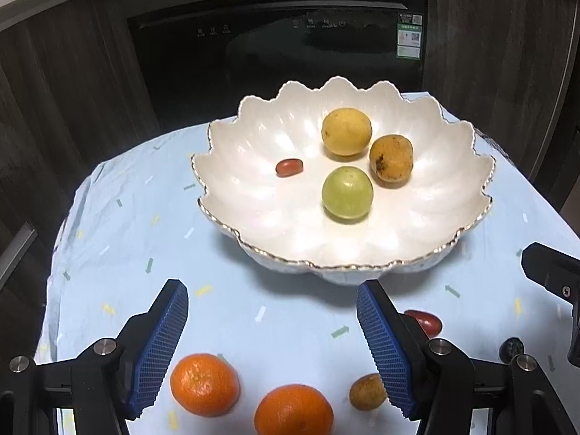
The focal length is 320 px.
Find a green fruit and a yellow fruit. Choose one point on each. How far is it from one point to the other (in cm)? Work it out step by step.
Green fruit: at (347, 193), depth: about 27.0 cm
Yellow fruit: at (347, 131), depth: about 32.3 cm
Difference in the image plane: about 6.9 cm
Depth difference = 32.3 - 27.0 = 5.3 cm
Total distance = sqrt(difference in the image plane^2 + depth difference^2) = sqrt(6.9^2 + 5.3^2) = 8.7 cm
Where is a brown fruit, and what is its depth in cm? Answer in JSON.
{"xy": [391, 158], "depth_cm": 29.5}
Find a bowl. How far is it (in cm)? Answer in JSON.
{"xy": [472, 183], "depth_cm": 25.1}
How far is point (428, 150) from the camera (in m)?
0.32
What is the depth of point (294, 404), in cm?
15.6
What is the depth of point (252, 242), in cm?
24.7
